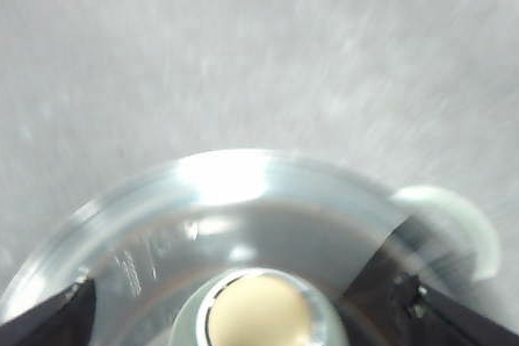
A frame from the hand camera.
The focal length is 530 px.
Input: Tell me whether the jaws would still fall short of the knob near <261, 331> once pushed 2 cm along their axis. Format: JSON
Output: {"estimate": true}
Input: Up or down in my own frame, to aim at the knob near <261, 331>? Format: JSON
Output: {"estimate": "down"}
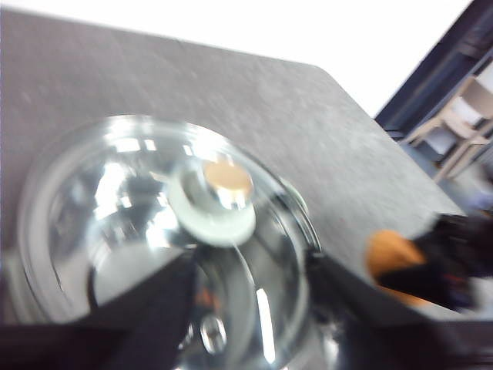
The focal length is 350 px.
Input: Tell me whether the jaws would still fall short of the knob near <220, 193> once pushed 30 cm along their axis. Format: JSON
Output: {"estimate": false}
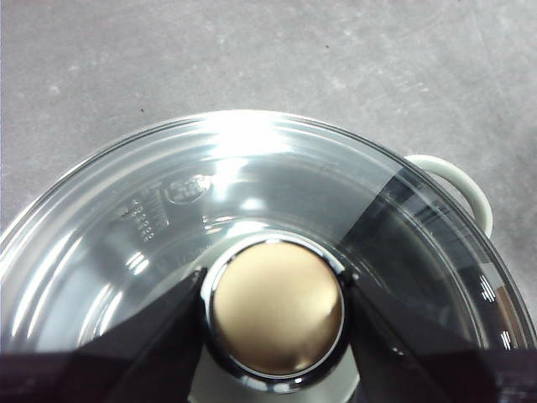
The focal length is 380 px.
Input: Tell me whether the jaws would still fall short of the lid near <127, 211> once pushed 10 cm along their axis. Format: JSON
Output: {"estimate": false}
